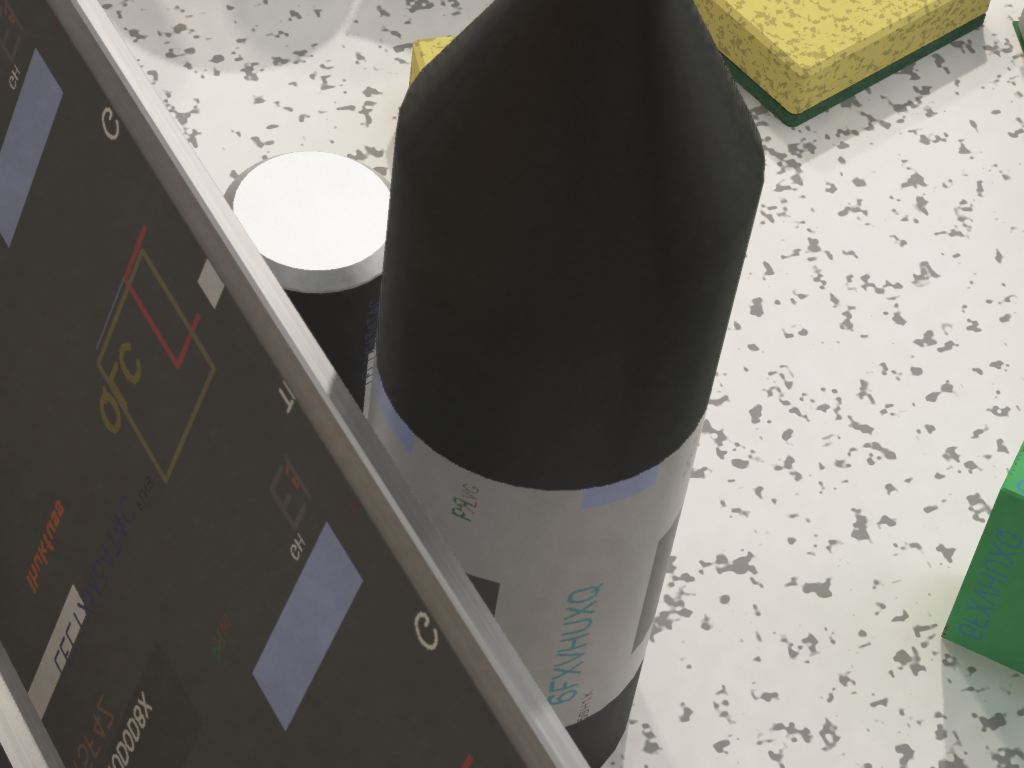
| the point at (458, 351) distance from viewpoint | 0.636 metres |
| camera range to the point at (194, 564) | 0.684 metres |
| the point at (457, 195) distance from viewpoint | 0.608 metres |
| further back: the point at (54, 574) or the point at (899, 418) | the point at (899, 418) |
